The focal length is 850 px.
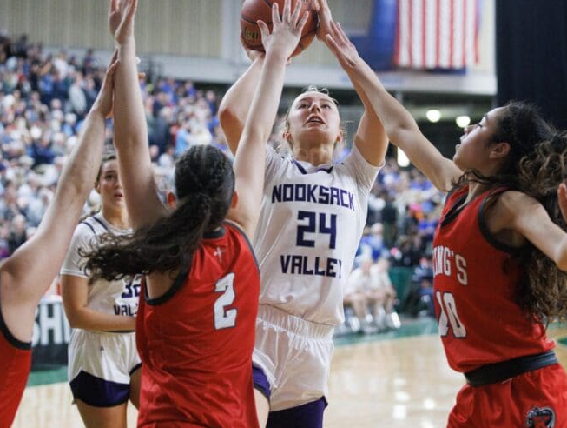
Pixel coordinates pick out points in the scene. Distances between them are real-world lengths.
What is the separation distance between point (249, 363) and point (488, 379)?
2.92 ft

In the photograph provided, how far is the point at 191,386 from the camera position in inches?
89.7

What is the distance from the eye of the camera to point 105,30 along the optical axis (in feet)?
70.8

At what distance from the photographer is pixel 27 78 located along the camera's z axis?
15.7 meters

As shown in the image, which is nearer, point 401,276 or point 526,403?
point 526,403

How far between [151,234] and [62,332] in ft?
23.9

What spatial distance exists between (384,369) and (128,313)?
229 inches

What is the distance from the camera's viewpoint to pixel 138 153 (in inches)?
98.0

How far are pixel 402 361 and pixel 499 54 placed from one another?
8428 mm

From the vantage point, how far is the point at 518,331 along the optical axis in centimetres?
284

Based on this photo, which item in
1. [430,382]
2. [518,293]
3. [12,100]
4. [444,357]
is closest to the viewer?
[518,293]

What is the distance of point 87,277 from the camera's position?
4036mm

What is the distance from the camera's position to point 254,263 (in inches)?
97.4

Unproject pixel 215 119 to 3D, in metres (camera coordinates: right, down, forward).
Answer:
(-1.49, -2.07, 18.55)

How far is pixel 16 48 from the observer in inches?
670

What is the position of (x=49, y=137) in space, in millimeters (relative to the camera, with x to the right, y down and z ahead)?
(-3861, -1251, 13871)

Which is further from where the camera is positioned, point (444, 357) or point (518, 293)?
point (444, 357)

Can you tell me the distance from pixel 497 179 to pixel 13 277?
1655 mm

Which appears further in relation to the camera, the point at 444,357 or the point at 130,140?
the point at 444,357

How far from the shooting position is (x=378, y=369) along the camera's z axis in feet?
31.1

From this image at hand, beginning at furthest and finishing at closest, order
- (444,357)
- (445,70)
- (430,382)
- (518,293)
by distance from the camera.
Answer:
(445,70) → (444,357) → (430,382) → (518,293)

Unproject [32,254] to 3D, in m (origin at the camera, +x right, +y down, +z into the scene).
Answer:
(-0.65, 0.11, 2.20)

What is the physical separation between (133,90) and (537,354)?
1580 millimetres
